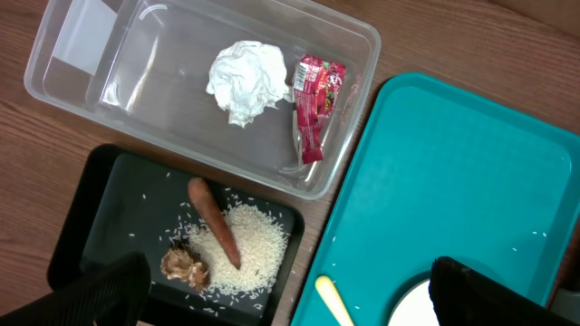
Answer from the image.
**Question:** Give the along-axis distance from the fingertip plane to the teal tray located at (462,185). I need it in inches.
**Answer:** Approx. 10.8 inches.

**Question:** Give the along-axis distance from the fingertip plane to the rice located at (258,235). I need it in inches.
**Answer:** Approx. 9.2 inches.

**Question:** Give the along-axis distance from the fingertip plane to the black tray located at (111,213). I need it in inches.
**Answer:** Approx. 9.6 inches.

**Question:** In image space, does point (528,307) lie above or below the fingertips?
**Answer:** In the picture, point (528,307) is below the fingertips.

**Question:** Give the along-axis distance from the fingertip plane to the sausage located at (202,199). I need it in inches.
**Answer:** Approx. 9.1 inches.

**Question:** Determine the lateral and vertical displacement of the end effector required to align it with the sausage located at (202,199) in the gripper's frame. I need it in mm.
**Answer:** In the gripper frame, pointing the fingers straight at the sausage located at (202,199) calls for a shift of 108 millimetres left and 125 millimetres down.

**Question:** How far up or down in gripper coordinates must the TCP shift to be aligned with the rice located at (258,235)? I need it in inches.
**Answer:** The gripper's vertical error to the rice located at (258,235), expressed in its own frame, is 7.1 inches down.

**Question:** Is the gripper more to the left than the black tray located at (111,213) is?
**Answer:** No

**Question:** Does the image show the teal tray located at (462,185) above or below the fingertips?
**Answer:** In the image, the teal tray located at (462,185) is above the fingertips.

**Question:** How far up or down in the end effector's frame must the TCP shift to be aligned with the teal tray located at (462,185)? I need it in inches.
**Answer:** In the end effector's frame, the vertical correction needed to align with the teal tray located at (462,185) is 5.1 inches down.

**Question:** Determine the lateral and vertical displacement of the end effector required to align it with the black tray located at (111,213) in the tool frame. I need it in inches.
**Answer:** In the end effector's frame, pointing the fingers straight at the black tray located at (111,213) calls for a shift of 9.2 inches left and 6.0 inches down.

